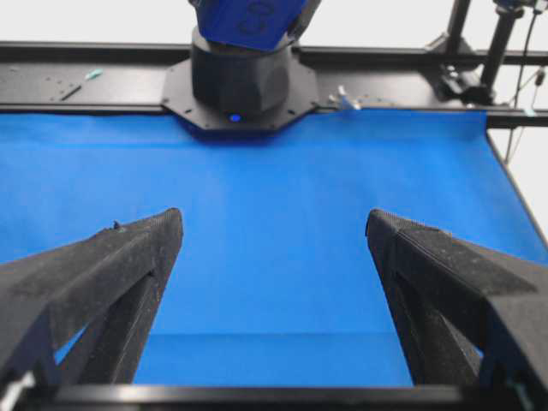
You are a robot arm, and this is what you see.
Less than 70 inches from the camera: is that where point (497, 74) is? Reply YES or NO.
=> YES
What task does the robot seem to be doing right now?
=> No clear task; the gripper is open and empty
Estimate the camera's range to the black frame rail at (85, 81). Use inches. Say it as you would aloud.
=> thirty inches
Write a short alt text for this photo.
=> A view between two dark gripper fingers over a bright blue work surface, with a black robot base mounted at the far edge.
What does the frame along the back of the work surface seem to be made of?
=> It seems to be made of dark metal.
